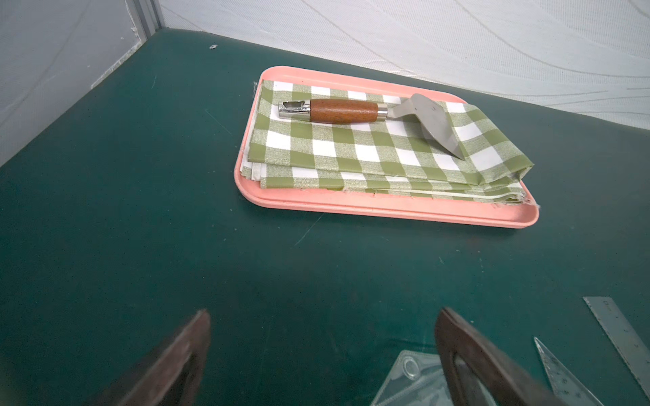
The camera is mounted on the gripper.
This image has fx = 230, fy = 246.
The distance between the camera and the spot at pixel (214, 149) comes out to 9 in.
Relative to the spot at pixel (181, 225), the spot at pixel (313, 88) is further back by 5 in.
Out of the spot at pixel (457, 70) and the spot at pixel (345, 186), the one further from the camera is the spot at pixel (457, 70).
The spot at pixel (369, 361) is at a depth of 6 in.
From the look of it, the spot at pixel (85, 364) is 5 in from the camera.
From the spot at pixel (181, 225) to the spot at pixel (85, 364) it is 3 in.
In the real scene, the spot at pixel (313, 88) and the spot at pixel (369, 361) are separated by 11 in, point to point.
